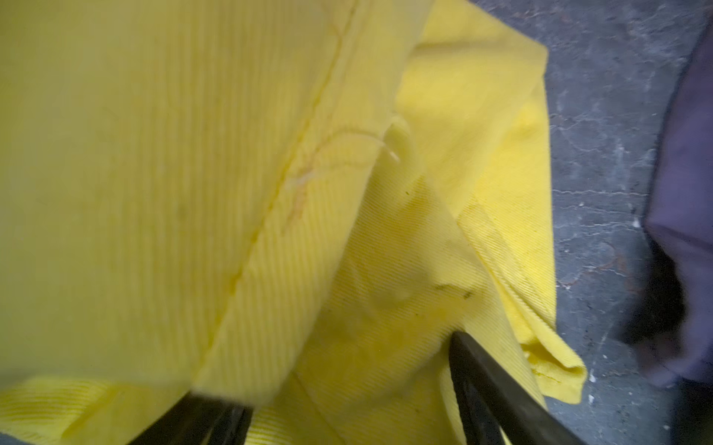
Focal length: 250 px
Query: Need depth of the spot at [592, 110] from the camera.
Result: The spot at [592, 110] appears at a camera distance of 14.9cm.
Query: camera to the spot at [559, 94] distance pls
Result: From the viewpoint of this photo, the spot at [559, 94] is 14.8cm away.
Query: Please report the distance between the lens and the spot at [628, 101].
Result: The spot at [628, 101] lies at roughly 15.0cm from the camera.
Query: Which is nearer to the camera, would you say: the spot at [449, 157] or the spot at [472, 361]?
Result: Comparing the spot at [449, 157] with the spot at [472, 361], the nearer to the camera is the spot at [472, 361].
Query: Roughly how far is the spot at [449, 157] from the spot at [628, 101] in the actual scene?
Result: Between the spot at [449, 157] and the spot at [628, 101], the distance is 12.6cm.
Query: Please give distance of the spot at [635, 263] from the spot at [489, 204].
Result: The vector from the spot at [635, 263] to the spot at [489, 204] has a length of 10.6cm.
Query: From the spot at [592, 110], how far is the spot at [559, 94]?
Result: The 3D distance between the spot at [592, 110] and the spot at [559, 94] comes to 2.2cm.
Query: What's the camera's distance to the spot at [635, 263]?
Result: The spot at [635, 263] is at a depth of 15.4cm.
